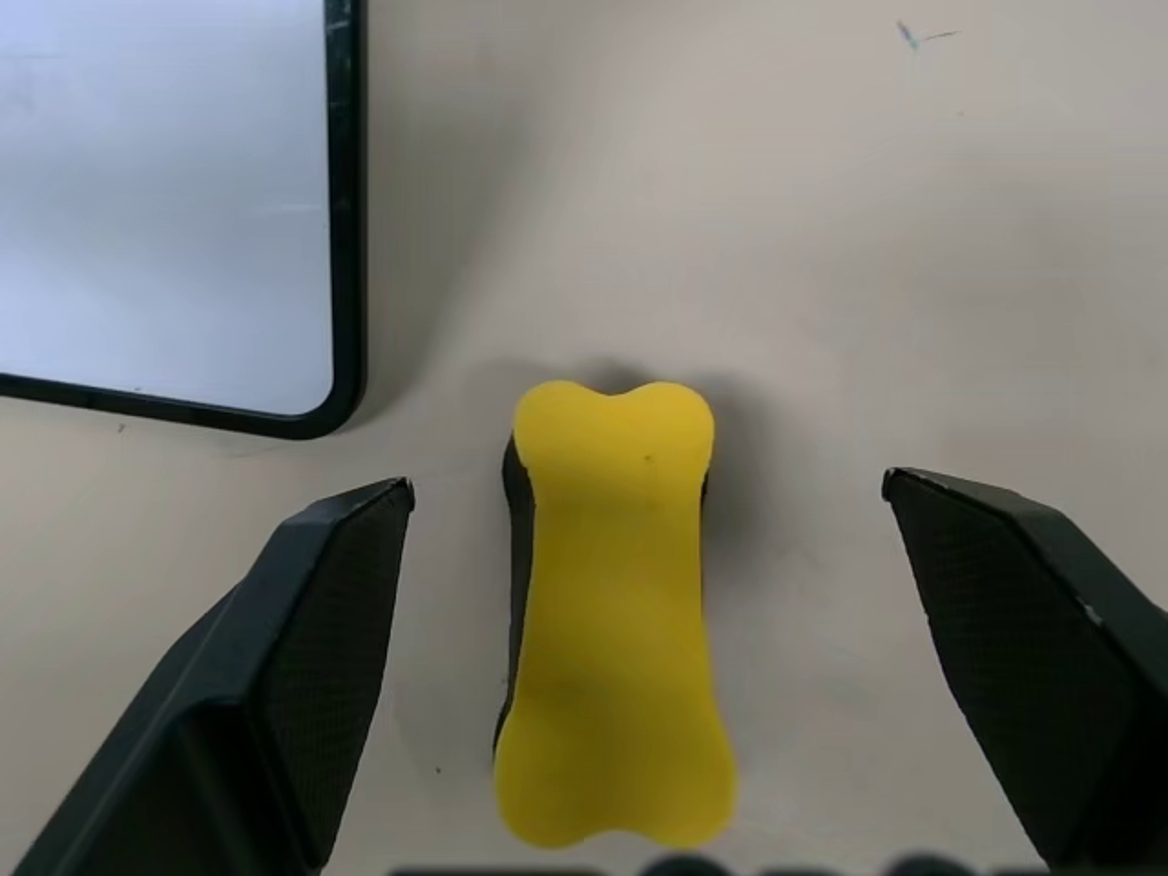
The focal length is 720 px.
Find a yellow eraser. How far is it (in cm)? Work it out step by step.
Position in the image: (614, 601)
Edges: (615, 395), (615, 831)
Span in pixels = 831 - 395 = 436 px
Actual span ≈ 6.6 cm
Depth = focal length × actual span / span in pixels = 720 × 6.6 / 436 = 10.9 cm
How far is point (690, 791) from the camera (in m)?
0.11
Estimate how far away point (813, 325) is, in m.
0.14
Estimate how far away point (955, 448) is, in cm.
13.5
